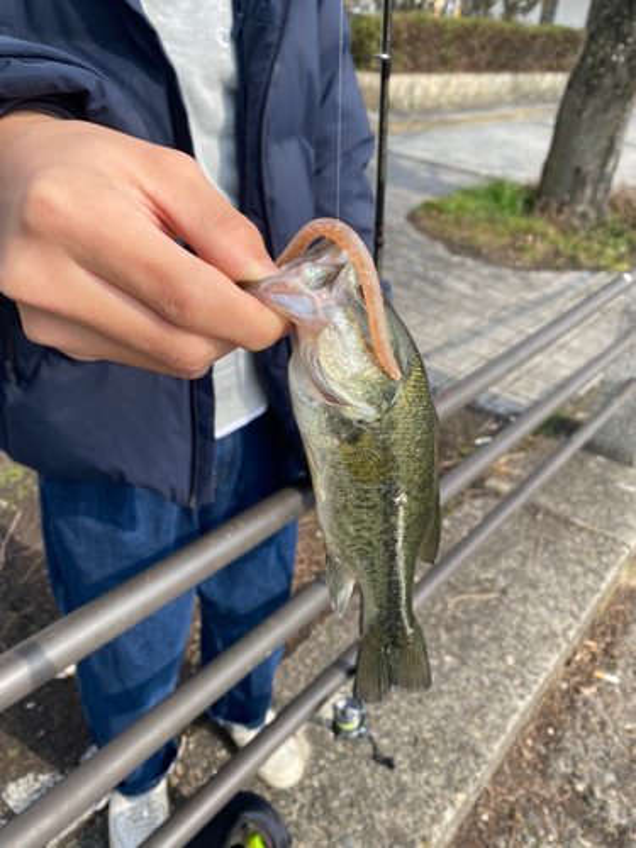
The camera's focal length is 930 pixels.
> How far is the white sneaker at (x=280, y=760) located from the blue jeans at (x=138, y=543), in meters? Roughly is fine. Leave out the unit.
0.6
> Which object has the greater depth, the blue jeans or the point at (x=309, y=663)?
point at (x=309, y=663)
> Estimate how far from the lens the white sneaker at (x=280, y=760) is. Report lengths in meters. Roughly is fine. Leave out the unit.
2.0
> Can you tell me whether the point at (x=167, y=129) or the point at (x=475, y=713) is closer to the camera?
point at (x=167, y=129)
